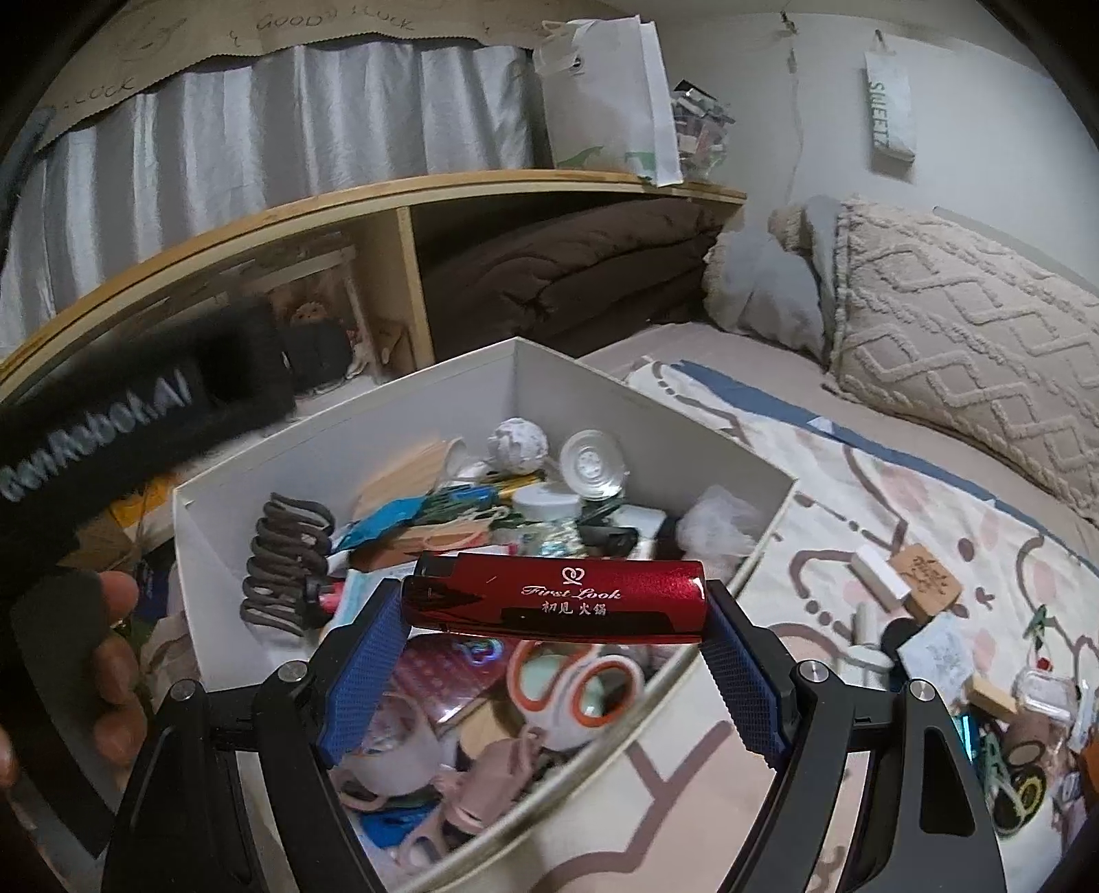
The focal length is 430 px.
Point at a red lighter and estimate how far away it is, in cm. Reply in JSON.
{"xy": [557, 598], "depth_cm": 10.2}
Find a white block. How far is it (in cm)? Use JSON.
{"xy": [876, 574], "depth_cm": 27.3}
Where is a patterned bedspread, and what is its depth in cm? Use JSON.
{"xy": [859, 495], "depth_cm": 35.7}
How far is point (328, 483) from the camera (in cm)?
28.9
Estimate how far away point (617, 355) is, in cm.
67.0
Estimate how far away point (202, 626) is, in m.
0.144
